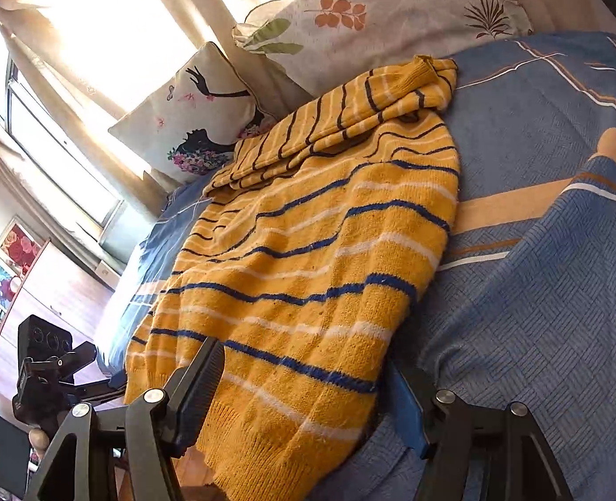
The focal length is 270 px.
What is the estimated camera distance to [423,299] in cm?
12.1

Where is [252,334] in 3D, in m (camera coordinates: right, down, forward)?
(-0.034, 0.051, 0.160)

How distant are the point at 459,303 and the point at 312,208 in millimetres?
124

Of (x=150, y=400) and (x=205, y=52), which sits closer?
(x=150, y=400)

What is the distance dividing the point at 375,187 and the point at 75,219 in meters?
1.903

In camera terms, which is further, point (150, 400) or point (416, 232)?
point (416, 232)

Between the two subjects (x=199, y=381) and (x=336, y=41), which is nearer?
(x=199, y=381)

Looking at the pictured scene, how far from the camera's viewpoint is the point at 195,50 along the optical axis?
0.414 metres

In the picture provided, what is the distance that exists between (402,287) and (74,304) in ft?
6.923

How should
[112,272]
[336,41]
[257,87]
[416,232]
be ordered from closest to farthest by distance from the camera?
[416,232]
[336,41]
[257,87]
[112,272]

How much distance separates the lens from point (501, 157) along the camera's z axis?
0.461 ft

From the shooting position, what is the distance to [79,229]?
1.258 meters

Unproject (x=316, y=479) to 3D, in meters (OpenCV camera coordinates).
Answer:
(0.005, 0.094, 0.083)

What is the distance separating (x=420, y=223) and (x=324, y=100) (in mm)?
266

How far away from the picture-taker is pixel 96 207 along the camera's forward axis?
126.3 centimetres

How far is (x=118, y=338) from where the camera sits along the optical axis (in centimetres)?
36.9

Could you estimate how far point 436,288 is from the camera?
0.120m

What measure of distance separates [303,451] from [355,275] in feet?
0.269

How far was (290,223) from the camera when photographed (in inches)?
8.32

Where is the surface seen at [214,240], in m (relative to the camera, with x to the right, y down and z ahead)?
(-0.107, -0.013, 0.299)

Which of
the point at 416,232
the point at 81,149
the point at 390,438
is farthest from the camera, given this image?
the point at 81,149

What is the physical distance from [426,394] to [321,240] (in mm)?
122

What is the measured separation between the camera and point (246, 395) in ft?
0.428
